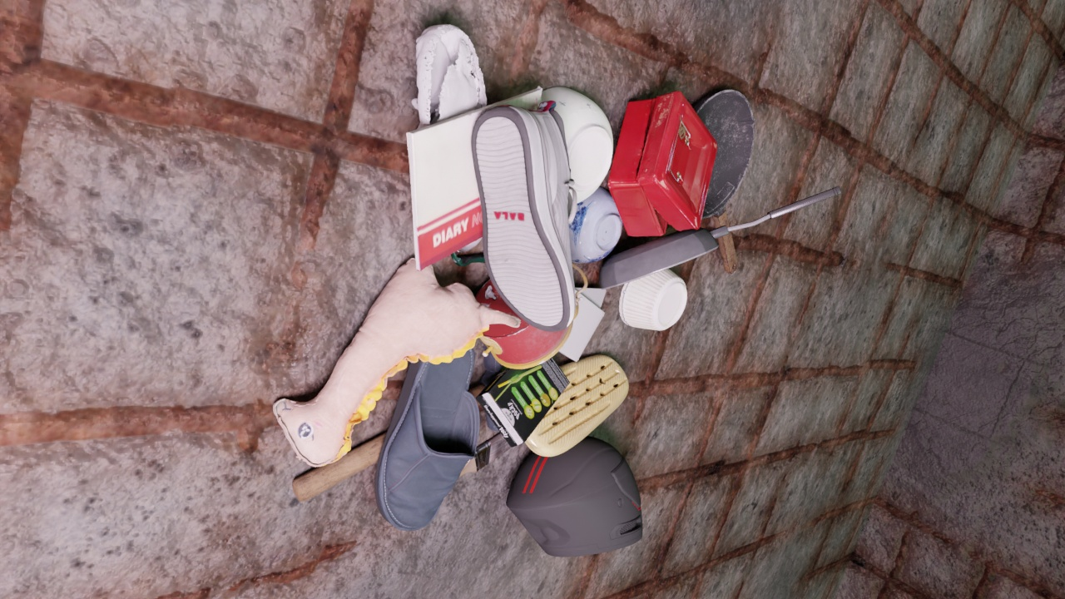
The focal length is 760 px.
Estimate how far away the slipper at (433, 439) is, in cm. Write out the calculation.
Edge pixels: (468, 350), (413, 530)
Real size across the line of sight ≈ 22.9 cm
Size in pixels = √((468 - 413)² + (530 - 350)²) = 188 px
Depth = focal length · real size / size in pixels = 760 · 22.9 / 188 = 92.6 cm
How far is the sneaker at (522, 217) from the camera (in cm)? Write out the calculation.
Edge pixels: (513, 106), (540, 328)
Real size across the line of sight ≈ 25.0 cm
Size in pixels = √((540 - 513)² + (328 - 106)²) = 224 px
Depth = focal length · real size / size in pixels = 760 · 25.0 / 224 = 84.8 cm
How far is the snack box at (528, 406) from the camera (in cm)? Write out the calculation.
Edge pixels: (554, 360), (496, 428)
Real size across the line of sight ≈ 11.9 cm
Size in pixels = √((554 - 496)² + (428 - 360)²) = 89 px
Depth = focal length · real size / size in pixels = 760 · 11.9 / 89 = 101.6 cm
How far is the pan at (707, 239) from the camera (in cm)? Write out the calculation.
Edge pixels: (599, 275), (840, 192)
Real size across the line of sight ≈ 36.4 cm
Size in pixels = √((840 - 599)² + (275 - 192)²) = 255 px
Depth = focal length · real size / size in pixels = 760 · 36.4 / 255 = 108.5 cm
